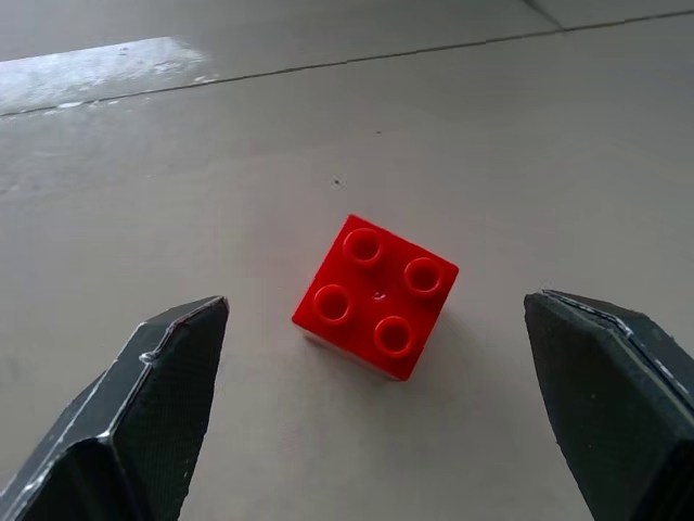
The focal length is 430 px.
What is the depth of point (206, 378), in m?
0.09
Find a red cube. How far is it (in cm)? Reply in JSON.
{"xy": [372, 303], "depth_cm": 10.5}
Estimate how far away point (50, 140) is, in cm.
14.9
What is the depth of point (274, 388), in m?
0.12
